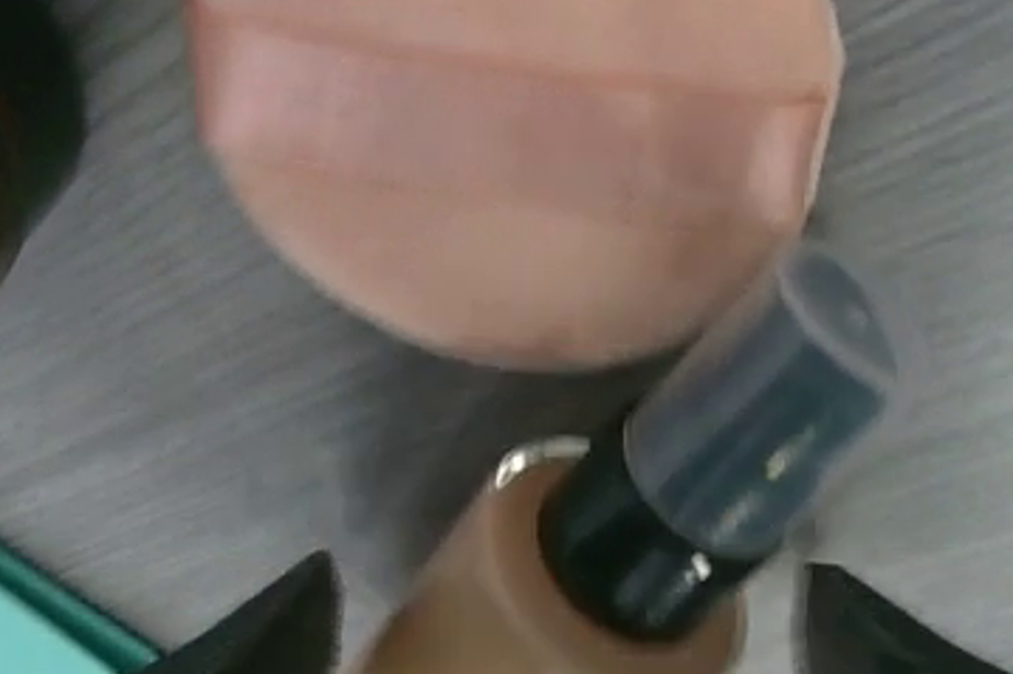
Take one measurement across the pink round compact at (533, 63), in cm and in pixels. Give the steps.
Physical size ≈ 5.8 cm
Endpoints: (196, 63), (842, 63)
Size in pixels = 842 - 196 = 646 px
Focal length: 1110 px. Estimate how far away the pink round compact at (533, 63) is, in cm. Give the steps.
Depth = focal length × physical size / size in pixels = 1110 × 5.8 / 646 = 10.0 cm
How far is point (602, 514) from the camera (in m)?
0.12
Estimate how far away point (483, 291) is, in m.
0.11
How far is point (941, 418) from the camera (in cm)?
13.6
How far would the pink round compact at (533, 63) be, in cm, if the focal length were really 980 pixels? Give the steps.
Depth = focal length × physical size / size in pixels = 980 × 5.8 / 646 = 8.8 cm
